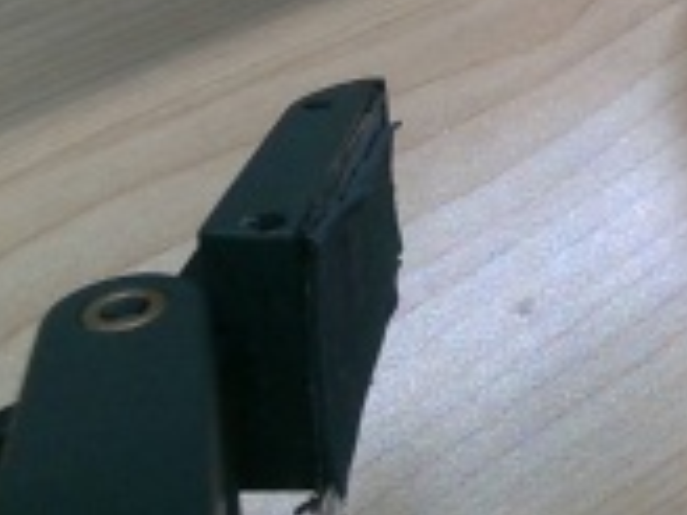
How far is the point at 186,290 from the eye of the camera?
8.3 cm

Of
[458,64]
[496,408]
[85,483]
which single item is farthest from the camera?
[458,64]

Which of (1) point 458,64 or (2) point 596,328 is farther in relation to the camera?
(1) point 458,64

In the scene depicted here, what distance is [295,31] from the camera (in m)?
0.189

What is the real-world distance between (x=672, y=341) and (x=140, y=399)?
4.47 inches

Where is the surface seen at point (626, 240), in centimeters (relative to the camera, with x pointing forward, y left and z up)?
(16.7, -5.3, 0.3)

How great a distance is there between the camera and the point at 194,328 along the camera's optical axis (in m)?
0.078

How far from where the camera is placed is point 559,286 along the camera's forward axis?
16.4 cm

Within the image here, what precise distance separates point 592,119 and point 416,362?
6.2 centimetres

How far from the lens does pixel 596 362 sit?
15.7 centimetres

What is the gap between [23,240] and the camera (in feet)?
0.564

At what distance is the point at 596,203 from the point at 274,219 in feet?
0.334

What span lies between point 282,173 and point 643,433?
0.091 meters

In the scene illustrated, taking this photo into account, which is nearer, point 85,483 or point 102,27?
point 85,483

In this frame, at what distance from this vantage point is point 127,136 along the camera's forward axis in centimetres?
18.0

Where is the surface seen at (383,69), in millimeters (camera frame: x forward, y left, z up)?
(185, -8, 38)

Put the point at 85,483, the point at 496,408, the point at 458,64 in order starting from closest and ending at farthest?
the point at 85,483
the point at 496,408
the point at 458,64

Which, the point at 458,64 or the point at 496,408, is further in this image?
the point at 458,64

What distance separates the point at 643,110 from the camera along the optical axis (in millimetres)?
179

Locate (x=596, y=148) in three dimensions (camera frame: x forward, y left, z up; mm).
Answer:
(176, -50, 22)

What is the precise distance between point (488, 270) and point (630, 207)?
31 millimetres

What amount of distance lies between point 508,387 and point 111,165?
3.25 inches

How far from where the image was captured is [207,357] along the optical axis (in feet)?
0.247
